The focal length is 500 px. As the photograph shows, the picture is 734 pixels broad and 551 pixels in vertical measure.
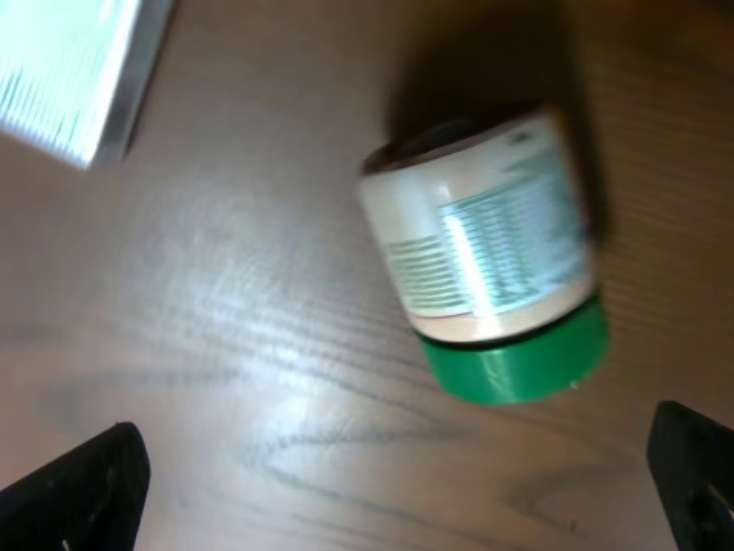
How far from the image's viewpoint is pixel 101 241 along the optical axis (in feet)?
0.694

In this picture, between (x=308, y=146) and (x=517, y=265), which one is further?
(x=308, y=146)

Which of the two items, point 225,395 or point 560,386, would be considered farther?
point 225,395

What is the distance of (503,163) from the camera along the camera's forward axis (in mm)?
139

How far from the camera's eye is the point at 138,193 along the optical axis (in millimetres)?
203

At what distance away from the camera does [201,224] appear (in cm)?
20.7

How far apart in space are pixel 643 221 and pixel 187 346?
8.06 inches

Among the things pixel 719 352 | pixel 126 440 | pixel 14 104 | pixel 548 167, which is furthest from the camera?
pixel 719 352

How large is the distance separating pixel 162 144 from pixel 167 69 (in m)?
0.028

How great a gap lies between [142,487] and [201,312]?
0.130 m

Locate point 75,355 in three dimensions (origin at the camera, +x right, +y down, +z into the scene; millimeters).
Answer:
(-134, 37, 233)

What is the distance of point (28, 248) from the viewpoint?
21.4 cm

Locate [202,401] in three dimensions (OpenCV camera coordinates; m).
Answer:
(-0.078, 0.060, 0.240)

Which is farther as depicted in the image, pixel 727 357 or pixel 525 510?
pixel 525 510

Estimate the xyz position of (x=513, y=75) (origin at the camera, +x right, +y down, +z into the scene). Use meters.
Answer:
(0.054, -0.074, 0.181)

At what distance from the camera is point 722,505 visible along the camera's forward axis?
0.076m

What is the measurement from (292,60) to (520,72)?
8.4cm

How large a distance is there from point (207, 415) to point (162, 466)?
0.136 ft

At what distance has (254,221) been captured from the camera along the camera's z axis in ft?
0.674

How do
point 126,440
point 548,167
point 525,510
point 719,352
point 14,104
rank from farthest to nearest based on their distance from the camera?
1. point 525,510
2. point 719,352
3. point 14,104
4. point 548,167
5. point 126,440

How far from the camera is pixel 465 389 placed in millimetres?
172

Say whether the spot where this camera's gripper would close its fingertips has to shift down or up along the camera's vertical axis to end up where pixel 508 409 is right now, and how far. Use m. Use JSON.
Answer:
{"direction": "down", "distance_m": 0.029}

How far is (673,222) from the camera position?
198mm

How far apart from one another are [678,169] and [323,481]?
0.217m

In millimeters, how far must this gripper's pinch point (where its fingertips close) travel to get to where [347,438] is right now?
157

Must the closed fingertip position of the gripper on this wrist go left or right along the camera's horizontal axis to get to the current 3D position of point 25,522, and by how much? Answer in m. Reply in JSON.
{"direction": "left", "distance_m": 0.049}

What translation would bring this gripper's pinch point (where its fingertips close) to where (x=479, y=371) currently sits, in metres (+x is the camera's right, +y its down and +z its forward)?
(0.034, -0.002, 0.070)
